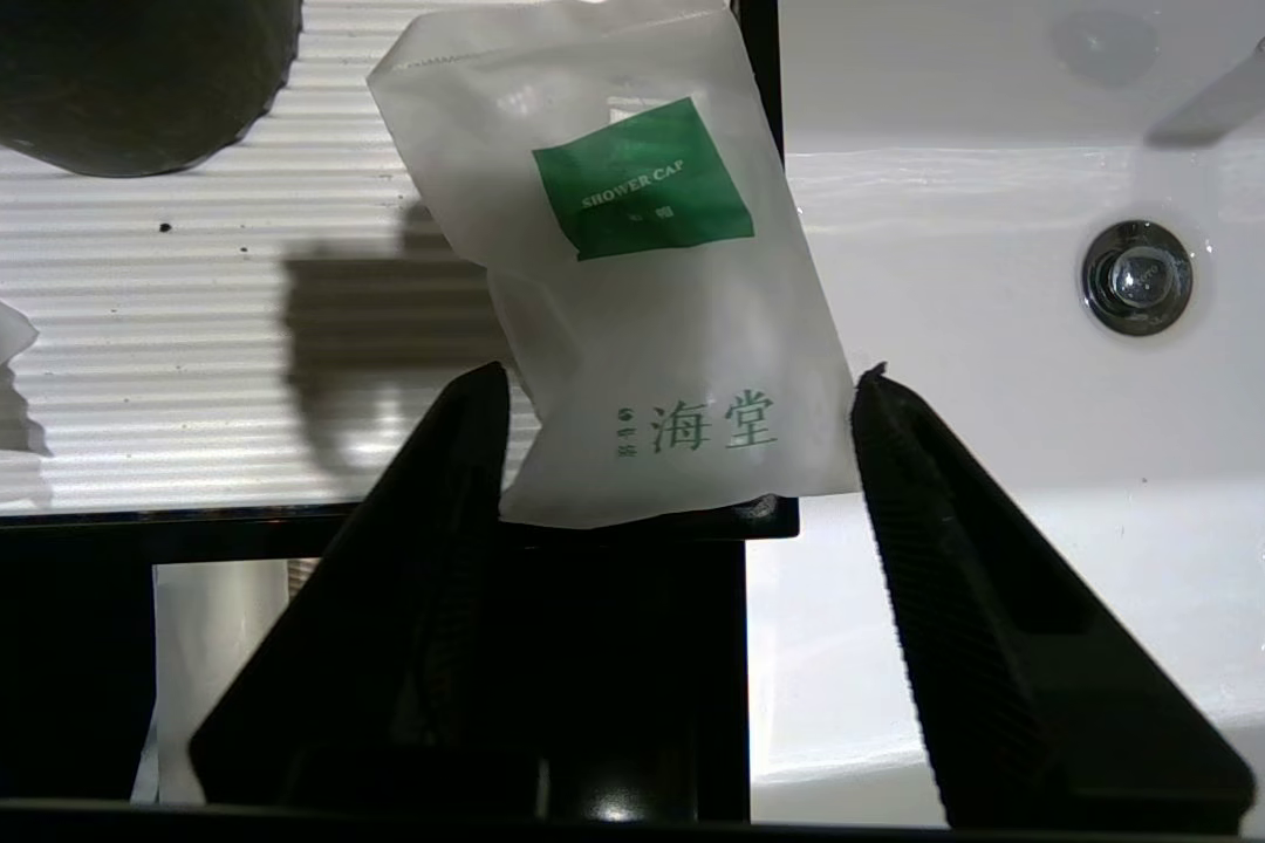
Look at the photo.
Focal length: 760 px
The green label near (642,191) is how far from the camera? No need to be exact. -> ~5 inches
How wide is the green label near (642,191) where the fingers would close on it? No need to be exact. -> ~1 inch
